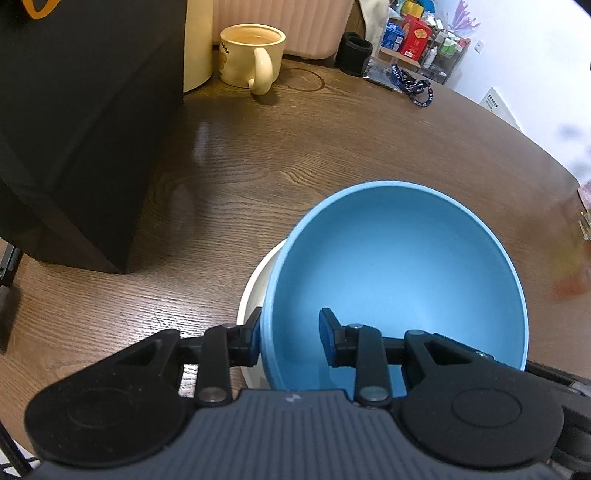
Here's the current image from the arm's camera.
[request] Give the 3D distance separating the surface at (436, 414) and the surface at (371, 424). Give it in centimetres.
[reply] 1.5 cm
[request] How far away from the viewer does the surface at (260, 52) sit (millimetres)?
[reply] 289 mm
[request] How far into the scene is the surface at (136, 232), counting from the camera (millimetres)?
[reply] 236 mm
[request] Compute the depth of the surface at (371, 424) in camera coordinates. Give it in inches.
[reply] 1.9 in
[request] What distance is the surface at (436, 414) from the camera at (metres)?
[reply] 0.047 m
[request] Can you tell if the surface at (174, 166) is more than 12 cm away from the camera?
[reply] Yes
